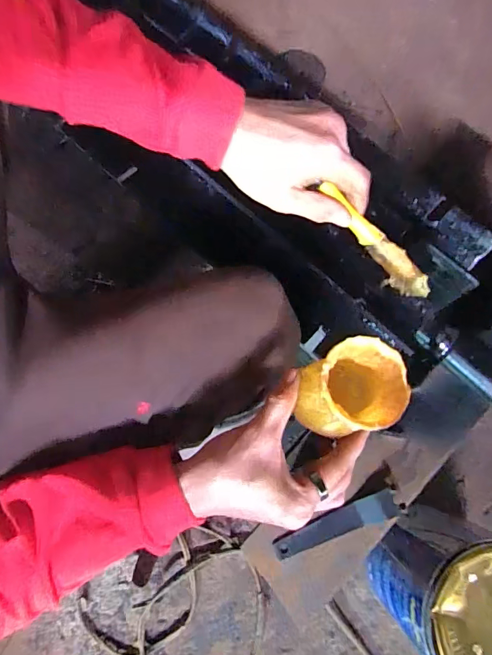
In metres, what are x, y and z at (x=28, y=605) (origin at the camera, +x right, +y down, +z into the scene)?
(-0.150, 0.192, 0.288)

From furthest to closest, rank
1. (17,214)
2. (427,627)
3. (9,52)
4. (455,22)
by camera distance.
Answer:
(455,22) > (17,214) > (427,627) > (9,52)

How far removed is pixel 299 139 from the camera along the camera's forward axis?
280 millimetres

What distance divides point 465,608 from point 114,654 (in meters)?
0.471

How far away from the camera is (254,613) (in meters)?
0.597

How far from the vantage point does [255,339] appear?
1.149 feet

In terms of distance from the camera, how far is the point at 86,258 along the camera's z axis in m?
0.714

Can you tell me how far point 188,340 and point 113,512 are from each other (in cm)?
13.5

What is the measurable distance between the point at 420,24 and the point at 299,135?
2.433 ft

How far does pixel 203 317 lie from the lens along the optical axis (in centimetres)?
34.3

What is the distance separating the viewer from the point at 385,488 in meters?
0.434

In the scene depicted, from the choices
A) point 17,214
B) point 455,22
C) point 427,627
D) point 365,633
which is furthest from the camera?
point 455,22

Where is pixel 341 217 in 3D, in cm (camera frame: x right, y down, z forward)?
(7.4, -8.6, 32.5)

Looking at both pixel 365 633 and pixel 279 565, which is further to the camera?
pixel 365 633

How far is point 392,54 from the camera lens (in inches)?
31.02

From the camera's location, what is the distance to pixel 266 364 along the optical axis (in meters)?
0.365

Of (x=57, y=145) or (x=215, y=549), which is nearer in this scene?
(x=215, y=549)

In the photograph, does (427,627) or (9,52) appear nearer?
(9,52)

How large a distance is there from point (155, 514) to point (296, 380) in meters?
0.134

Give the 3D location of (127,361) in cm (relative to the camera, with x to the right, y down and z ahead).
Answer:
(-9.4, 2.7, 33.2)

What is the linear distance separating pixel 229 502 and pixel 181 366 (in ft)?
0.360

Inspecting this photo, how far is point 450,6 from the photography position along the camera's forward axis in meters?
0.858

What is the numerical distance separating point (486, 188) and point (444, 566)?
0.655 metres
